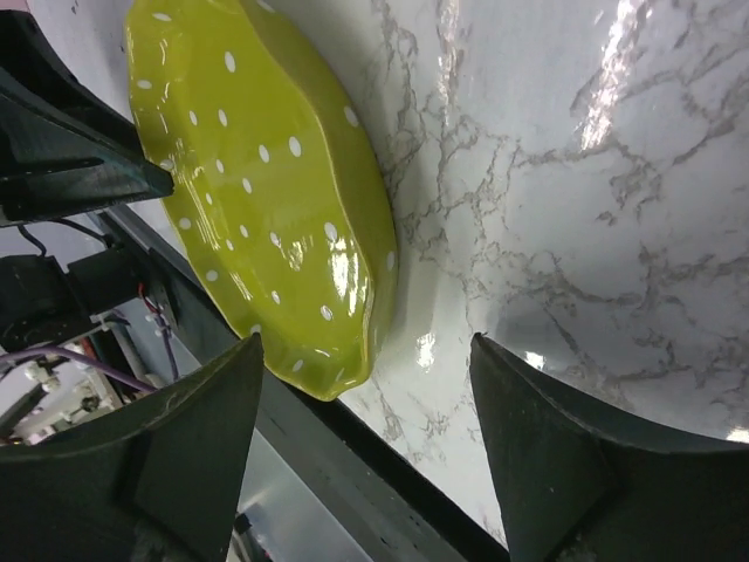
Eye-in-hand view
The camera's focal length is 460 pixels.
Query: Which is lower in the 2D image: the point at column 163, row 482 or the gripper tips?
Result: the point at column 163, row 482
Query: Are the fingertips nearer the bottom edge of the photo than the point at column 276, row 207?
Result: yes
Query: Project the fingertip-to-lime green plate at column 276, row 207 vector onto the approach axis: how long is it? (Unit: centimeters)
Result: approx. 8.1 cm
